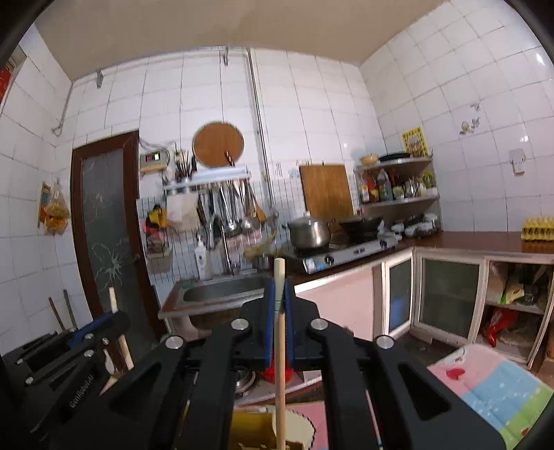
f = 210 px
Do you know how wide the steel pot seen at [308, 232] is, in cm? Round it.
23 centimeters
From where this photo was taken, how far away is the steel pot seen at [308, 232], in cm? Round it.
120 centimeters
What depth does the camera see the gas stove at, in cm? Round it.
110 centimeters
